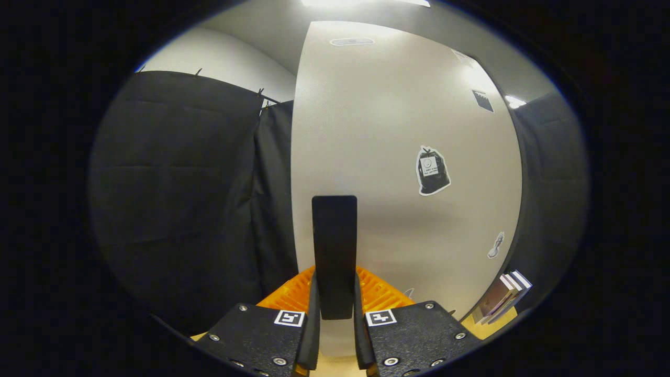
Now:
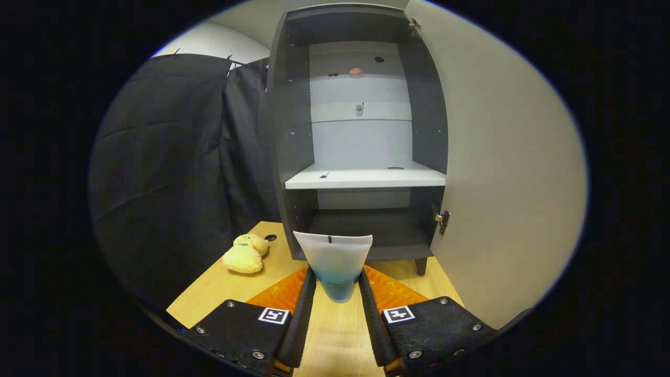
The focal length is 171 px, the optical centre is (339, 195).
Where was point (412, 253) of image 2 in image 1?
hidden
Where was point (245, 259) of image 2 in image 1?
hidden
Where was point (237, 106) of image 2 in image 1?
[274, 157]
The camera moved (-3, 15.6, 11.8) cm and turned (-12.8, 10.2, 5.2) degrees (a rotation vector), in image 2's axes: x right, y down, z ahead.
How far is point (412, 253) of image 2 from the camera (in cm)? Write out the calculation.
Same point in image 1: hidden, so can't triangulate
Depth by eye: about 34.1 cm
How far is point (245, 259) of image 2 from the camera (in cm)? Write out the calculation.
Same point in image 1: hidden, so can't triangulate
Depth by eye: about 40.0 cm
